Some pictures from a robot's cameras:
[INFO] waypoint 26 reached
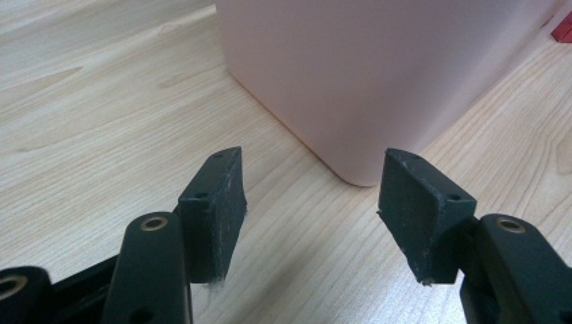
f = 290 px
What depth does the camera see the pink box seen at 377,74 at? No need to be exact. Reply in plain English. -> The range from the camera to the pink box seen at 377,74 is 11 cm.
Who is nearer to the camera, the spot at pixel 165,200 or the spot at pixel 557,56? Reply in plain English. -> Of the spot at pixel 165,200 and the spot at pixel 557,56, the shallower in depth is the spot at pixel 165,200.
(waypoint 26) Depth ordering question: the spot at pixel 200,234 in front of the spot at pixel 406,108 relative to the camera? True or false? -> true
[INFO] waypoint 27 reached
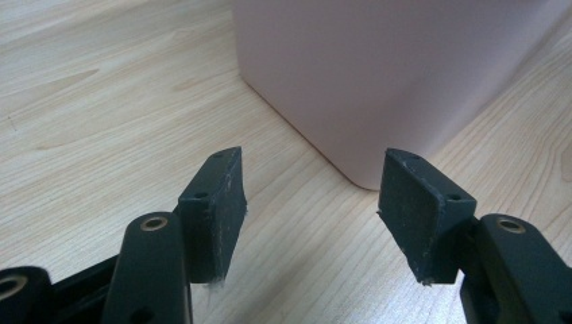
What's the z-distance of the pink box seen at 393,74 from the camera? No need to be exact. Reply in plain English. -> The pink box seen at 393,74 lies at roughly 11 cm from the camera.
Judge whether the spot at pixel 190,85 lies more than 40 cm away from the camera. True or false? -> false
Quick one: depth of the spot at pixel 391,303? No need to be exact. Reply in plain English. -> Looking through the camera, the spot at pixel 391,303 is about 14 cm away.
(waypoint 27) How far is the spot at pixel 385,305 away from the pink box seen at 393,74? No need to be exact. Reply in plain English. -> The distance of the spot at pixel 385,305 from the pink box seen at 393,74 is about 11 cm.
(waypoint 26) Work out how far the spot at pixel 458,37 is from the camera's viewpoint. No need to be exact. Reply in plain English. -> The spot at pixel 458,37 appears at a camera distance of 9 cm.
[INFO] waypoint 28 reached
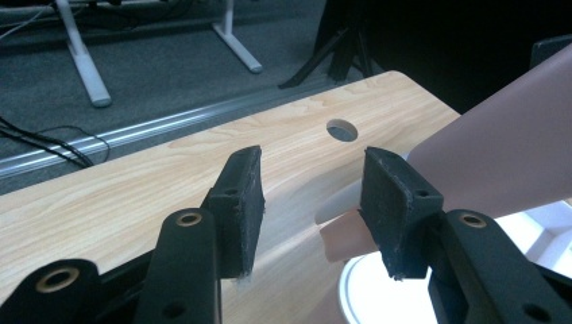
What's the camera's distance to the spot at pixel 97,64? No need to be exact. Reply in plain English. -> From the viewpoint of this photo, the spot at pixel 97,64 is 139 cm away.
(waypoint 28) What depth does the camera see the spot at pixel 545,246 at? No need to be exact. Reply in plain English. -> The distance between the lens and the spot at pixel 545,246 is 23 cm.
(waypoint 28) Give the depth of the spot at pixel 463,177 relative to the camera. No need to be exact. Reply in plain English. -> Measured from the camera, the spot at pixel 463,177 is 10 cm away.
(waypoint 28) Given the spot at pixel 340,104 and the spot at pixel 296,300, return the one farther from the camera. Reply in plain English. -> Of the spot at pixel 340,104 and the spot at pixel 296,300, the camera is farther from the spot at pixel 340,104.
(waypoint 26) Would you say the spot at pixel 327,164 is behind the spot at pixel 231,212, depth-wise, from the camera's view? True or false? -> true
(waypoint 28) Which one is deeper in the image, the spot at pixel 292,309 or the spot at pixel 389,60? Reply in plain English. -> Measured from the camera, the farther of the spot at pixel 389,60 and the spot at pixel 292,309 is the spot at pixel 389,60.
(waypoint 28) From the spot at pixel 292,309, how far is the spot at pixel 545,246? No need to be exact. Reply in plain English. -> Between the spot at pixel 292,309 and the spot at pixel 545,246, the distance is 22 cm.
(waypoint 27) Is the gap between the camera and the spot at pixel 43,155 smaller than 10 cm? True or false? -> false
